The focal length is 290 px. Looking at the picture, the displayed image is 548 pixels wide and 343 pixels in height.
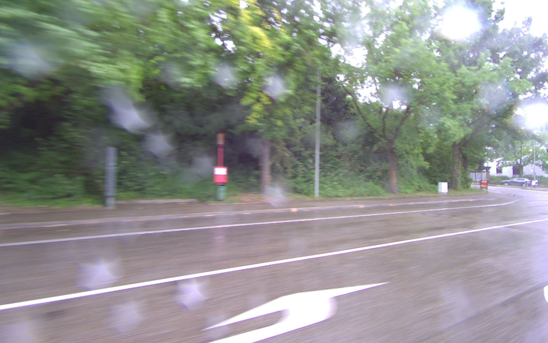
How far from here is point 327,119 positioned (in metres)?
29.2

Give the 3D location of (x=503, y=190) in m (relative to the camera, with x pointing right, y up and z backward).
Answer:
(23.39, -1.87, -29.26)

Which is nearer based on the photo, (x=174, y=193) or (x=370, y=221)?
(x=370, y=221)

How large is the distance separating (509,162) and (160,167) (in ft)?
232

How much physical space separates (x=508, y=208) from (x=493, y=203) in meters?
1.83

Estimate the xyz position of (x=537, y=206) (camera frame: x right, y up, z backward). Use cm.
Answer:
(1302, -165, -1414)

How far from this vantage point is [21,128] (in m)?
14.7

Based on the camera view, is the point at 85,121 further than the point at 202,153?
No

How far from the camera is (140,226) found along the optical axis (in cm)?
1372

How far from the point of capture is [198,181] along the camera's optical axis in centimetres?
1652

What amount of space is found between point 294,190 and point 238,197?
196 inches

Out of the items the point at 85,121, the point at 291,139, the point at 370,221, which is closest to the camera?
the point at 370,221

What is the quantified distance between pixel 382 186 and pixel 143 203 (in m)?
17.1

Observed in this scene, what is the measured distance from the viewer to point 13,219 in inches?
333

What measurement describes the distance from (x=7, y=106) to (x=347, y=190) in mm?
17244

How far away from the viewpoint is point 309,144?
24.1m

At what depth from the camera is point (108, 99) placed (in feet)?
48.0

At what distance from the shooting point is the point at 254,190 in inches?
633

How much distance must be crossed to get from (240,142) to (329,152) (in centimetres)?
782

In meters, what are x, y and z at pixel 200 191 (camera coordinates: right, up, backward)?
(-3.83, -1.01, -15.28)

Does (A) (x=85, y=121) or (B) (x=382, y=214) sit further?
(A) (x=85, y=121)

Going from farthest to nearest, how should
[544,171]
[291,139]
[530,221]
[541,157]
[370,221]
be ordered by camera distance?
[544,171] → [541,157] → [291,139] → [530,221] → [370,221]

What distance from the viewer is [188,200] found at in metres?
14.4
